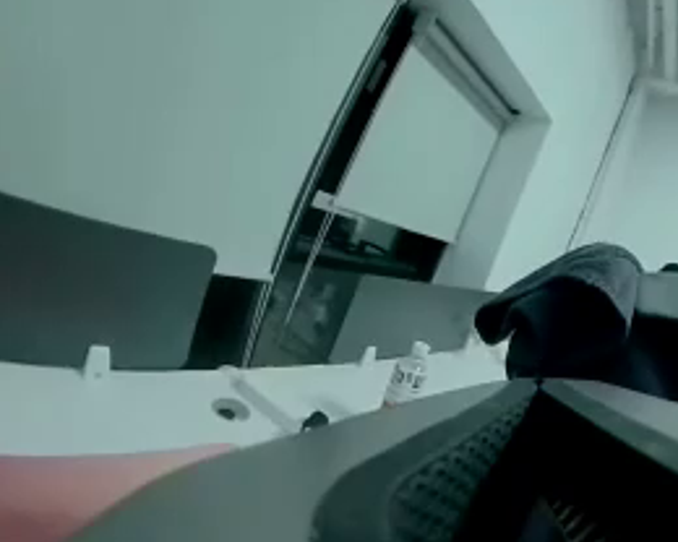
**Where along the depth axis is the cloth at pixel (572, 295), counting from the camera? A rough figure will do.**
The depth is 158 mm.

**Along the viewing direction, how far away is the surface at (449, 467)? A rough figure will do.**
Looks like 81 mm.

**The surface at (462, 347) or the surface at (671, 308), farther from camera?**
the surface at (462, 347)

